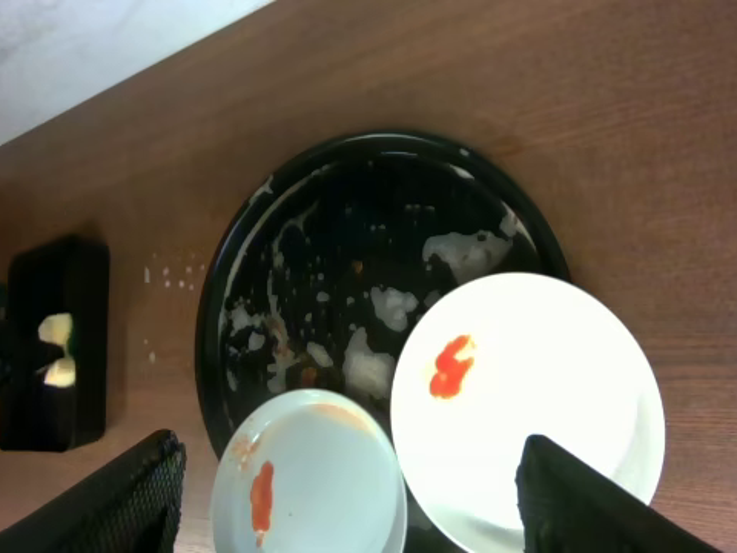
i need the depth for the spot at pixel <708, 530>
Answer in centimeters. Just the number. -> 30.1
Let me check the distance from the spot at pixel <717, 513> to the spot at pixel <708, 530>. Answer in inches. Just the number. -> 0.5
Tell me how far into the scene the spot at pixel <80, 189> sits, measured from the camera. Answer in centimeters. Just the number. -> 70.5
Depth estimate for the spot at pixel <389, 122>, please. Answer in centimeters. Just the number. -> 45.5
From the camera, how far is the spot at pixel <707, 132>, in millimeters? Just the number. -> 331
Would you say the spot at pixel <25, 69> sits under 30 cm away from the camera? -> No.
